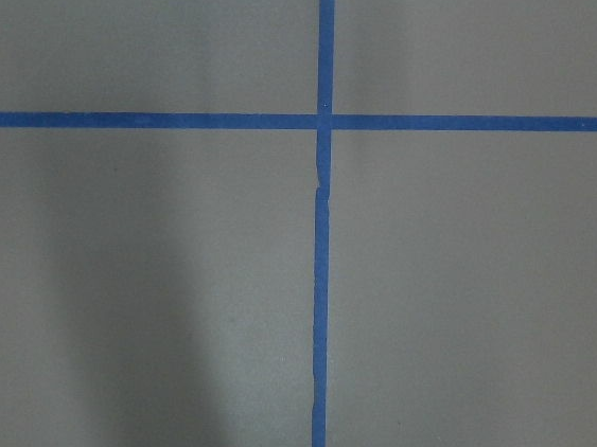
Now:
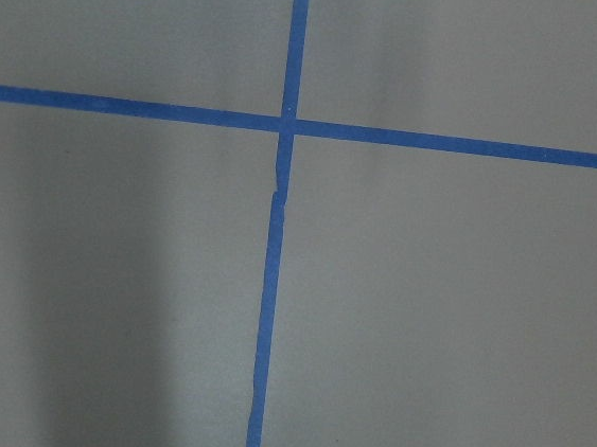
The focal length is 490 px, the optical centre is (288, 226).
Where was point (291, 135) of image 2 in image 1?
[328, 130]
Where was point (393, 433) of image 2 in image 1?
[453, 411]
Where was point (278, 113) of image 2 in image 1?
[314, 111]
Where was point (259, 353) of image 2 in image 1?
[316, 345]
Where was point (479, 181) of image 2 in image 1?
[518, 157]
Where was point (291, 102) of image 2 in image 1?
[325, 98]
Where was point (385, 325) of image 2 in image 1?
[436, 307]
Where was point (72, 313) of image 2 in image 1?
[135, 322]
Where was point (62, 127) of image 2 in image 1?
[108, 146]
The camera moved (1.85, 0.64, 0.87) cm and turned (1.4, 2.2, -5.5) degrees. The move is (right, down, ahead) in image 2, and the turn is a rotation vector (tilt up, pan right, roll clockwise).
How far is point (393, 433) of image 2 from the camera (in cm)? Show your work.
Match in image 1: (453, 411)
Lens distortion: small
Without the rotation = (453, 411) rotated by (-1.4, -2.2, 5.5) degrees = (415, 437)
Shift in x = 415 - 393 = 22 px
Pixels from centre = 415 - 288 = 127 px
Depth = (focal length * move right - pixels from centre * move ahead) / shift = (490 * 1.85 - 127 * 0.87) / 22 = (906.5 - 110.49) / 22 = 796.01 / 22 = 36.2 cm
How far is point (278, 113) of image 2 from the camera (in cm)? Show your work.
Match in image 1: (314, 111)
Lens distortion: small
Without the rotation = (314, 111) rotated by (-1.4, -2.2, 5.5) degrees = (305, 126)
Shift in x = 305 - 278 = 27 px
Pixels from centre = 305 - 288 = 17 px
Depth = (focal length * move right - pixels from centre * move ahead) / shift = (490 * 1.85 - 17 * 0.87) / 27 = (906.5 - 14.79) / 27 = 891.71 / 27 = 33.0 cm
